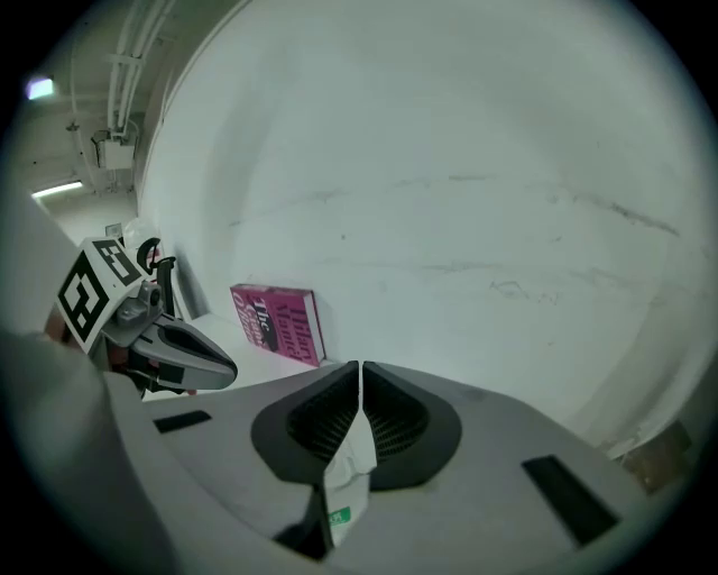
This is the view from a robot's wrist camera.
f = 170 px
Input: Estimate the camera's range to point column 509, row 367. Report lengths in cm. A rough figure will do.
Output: 20 cm
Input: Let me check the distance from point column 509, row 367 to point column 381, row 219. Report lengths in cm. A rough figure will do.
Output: 31 cm
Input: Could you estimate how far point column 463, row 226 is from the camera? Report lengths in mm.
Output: 183 mm
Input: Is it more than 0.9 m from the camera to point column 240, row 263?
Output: No
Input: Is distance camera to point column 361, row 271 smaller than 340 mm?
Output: Yes
